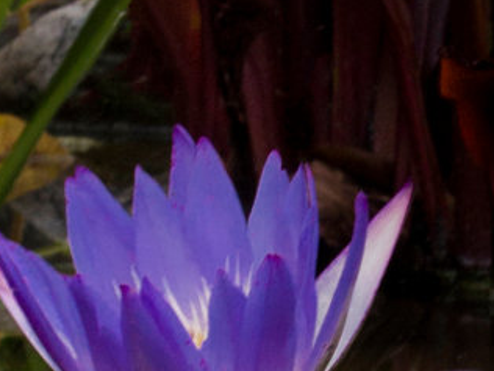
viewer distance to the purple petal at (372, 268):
621 millimeters
